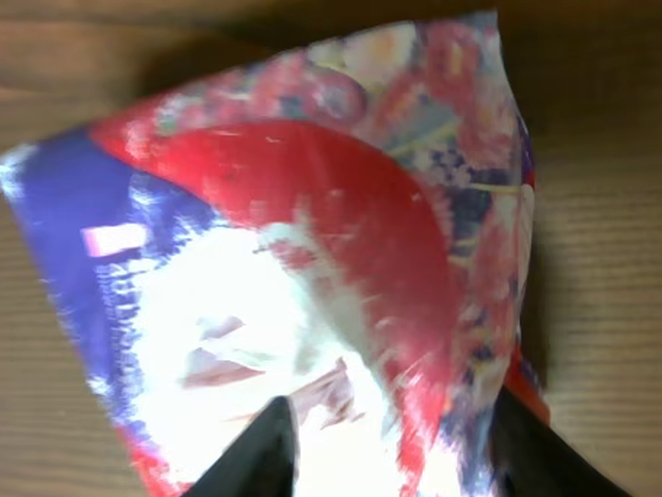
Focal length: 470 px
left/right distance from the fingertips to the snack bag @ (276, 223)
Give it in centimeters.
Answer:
left 1.8 cm
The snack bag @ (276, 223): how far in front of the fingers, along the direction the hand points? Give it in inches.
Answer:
approximately 0.3 in
